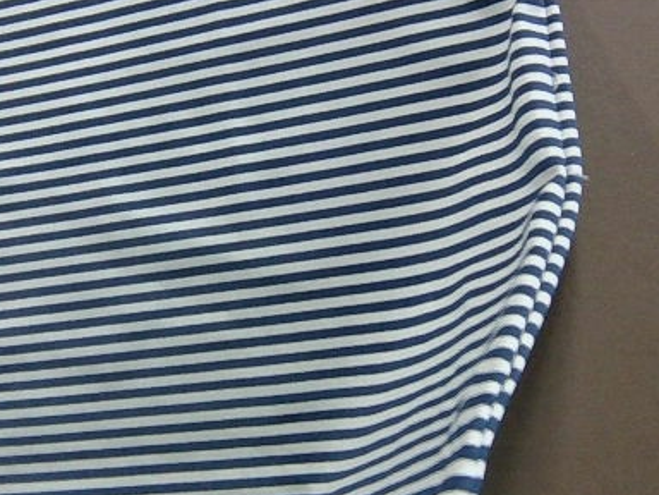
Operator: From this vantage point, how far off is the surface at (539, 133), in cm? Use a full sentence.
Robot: The surface at (539, 133) lies at roughly 23.2 centimetres from the camera.
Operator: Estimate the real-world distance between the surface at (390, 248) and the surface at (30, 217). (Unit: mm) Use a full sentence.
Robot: Going straight from the surface at (390, 248) to the surface at (30, 217) covers 127 millimetres.
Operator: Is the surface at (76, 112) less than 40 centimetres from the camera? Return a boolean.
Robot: true
